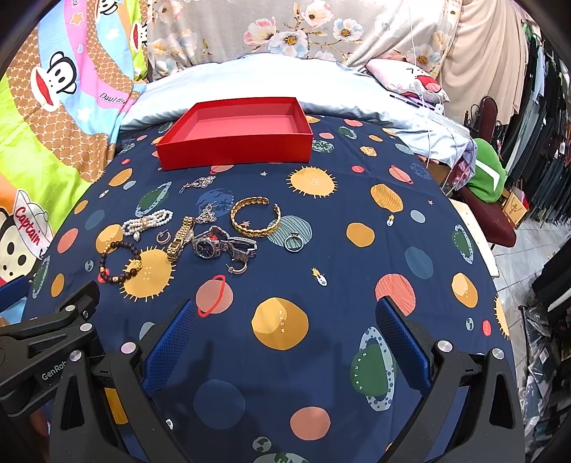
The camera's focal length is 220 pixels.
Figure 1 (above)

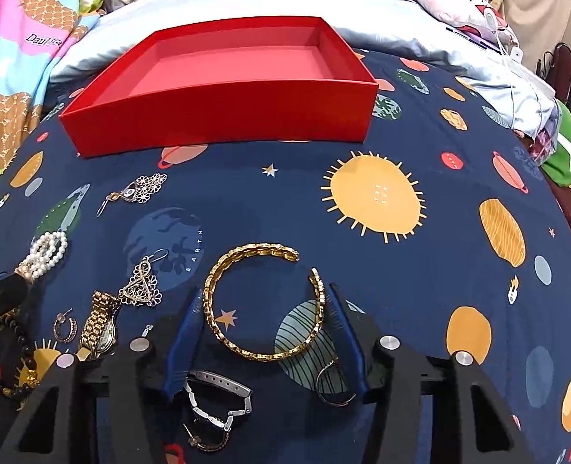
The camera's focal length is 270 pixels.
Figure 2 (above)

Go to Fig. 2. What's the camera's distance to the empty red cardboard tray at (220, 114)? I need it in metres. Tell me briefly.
Looks like 0.162 m.

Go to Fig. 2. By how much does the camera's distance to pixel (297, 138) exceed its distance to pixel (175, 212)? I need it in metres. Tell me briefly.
My estimate is 0.033 m.

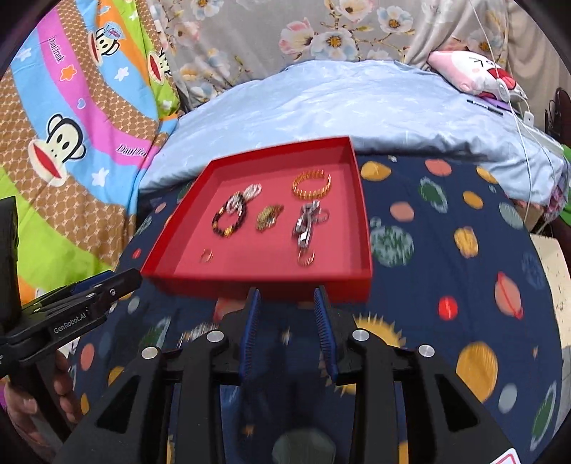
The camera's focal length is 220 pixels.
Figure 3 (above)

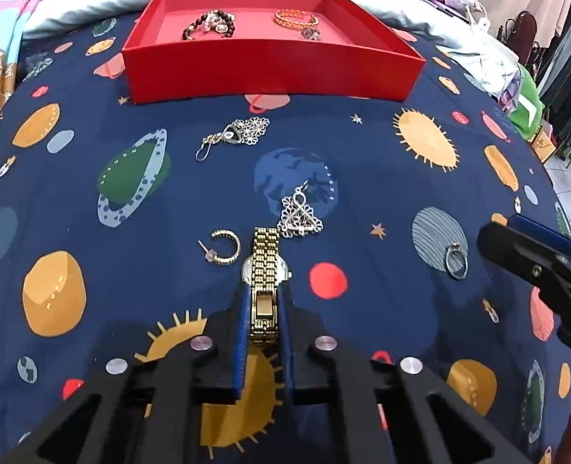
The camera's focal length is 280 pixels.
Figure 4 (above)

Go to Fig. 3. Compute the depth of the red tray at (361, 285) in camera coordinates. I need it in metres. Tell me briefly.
0.157 m from the camera.

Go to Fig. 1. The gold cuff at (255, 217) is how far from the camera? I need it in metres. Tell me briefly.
0.253 m.

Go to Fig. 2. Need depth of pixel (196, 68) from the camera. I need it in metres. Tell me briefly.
That's 0.269 m.

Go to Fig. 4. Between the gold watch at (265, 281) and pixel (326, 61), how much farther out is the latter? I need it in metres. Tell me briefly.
Something like 0.050 m.

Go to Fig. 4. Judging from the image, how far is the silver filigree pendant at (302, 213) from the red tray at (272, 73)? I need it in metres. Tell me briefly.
Roughly 0.109 m in a straight line.

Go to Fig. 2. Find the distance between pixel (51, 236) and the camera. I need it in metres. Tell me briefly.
The depth is 0.124 m.

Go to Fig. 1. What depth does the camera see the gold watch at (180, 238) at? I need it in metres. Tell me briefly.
The gold watch at (180, 238) sits about 0.219 m away.

